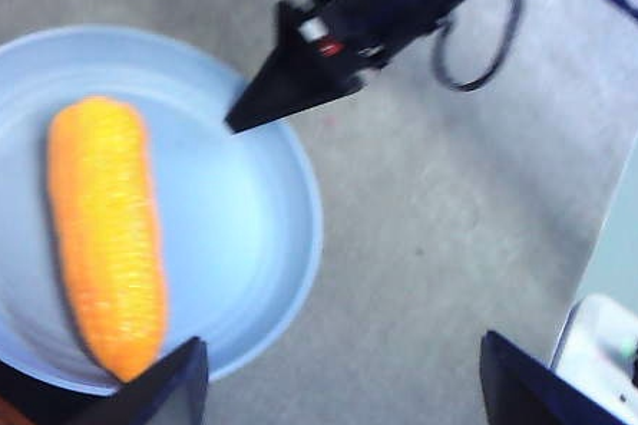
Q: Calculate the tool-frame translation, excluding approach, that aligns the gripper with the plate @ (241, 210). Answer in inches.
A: It's 2.8 inches left and 3.7 inches down.
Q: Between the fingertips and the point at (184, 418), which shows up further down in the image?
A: The point at (184, 418) is further down in the image.
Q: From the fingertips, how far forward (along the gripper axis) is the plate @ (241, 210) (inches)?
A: 12.0 inches in the pointing direction.
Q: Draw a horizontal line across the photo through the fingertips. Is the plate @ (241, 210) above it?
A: Yes.
